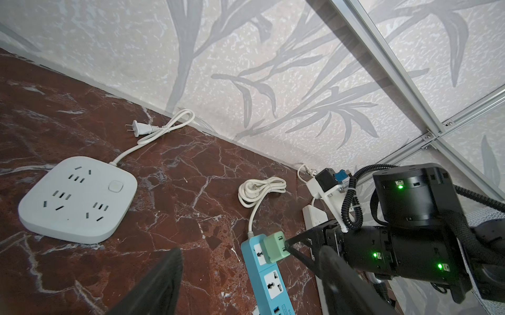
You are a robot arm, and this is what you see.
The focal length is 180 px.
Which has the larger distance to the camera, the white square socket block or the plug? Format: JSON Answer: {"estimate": "plug"}
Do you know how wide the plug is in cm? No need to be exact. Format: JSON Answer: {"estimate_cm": 4}
